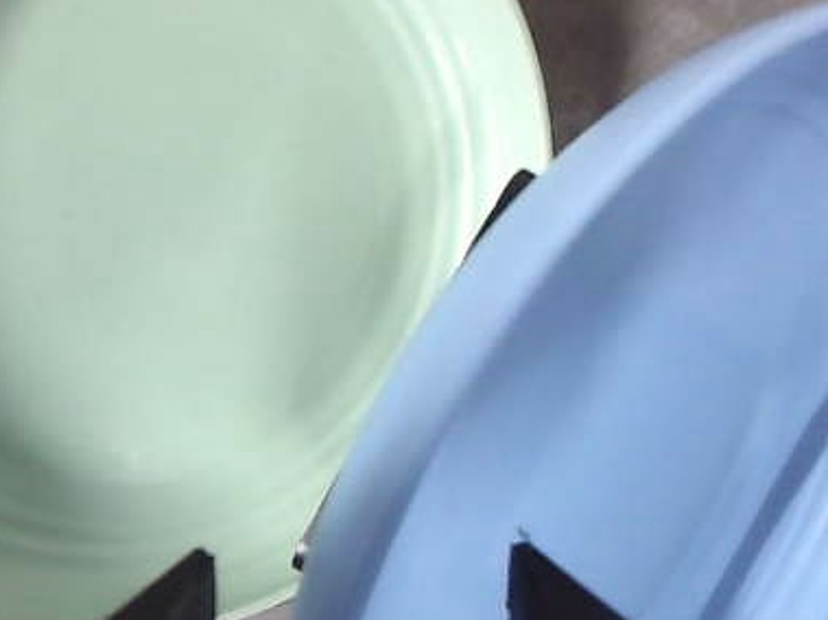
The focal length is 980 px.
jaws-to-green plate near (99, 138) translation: 59 millimeters to the left, then 34 millimeters up, then 123 millimeters forward
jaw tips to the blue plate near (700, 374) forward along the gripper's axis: 79 millimeters
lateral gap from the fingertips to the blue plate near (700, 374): 69 millimeters to the right
